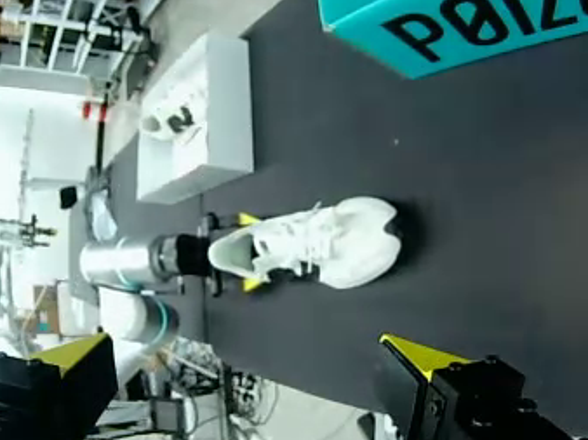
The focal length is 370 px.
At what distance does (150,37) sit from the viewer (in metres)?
3.44

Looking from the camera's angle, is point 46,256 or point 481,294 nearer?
point 481,294

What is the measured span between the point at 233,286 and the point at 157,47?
3.53 meters

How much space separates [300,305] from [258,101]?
38.0 centimetres

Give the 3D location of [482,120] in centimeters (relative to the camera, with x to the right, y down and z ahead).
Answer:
(21.2, -10.7, 36.0)

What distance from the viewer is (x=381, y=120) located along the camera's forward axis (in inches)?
18.37

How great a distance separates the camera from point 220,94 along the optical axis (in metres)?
0.64

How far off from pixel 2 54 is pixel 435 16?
19.084ft

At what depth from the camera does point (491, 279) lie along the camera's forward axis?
1.152 ft

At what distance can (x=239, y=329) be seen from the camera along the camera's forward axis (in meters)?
0.70

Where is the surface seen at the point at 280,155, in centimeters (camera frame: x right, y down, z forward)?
(-2.1, -10.9, 62.0)

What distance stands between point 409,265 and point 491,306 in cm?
11.7

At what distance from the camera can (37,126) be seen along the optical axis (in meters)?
4.05

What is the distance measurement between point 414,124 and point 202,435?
209.8cm

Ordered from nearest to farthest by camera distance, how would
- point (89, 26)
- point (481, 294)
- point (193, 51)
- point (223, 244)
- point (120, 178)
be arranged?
point (481, 294)
point (223, 244)
point (193, 51)
point (120, 178)
point (89, 26)

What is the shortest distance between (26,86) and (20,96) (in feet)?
0.62

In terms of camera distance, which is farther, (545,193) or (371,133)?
(371,133)

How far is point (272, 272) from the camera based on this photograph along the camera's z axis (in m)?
0.52

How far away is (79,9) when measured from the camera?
3435 millimetres

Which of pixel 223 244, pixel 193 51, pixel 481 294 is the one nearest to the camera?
pixel 481 294

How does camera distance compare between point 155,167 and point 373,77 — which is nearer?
point 373,77

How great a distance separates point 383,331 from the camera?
0.45 metres

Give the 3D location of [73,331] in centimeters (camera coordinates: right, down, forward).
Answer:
(-263.1, 138.8, 375.8)
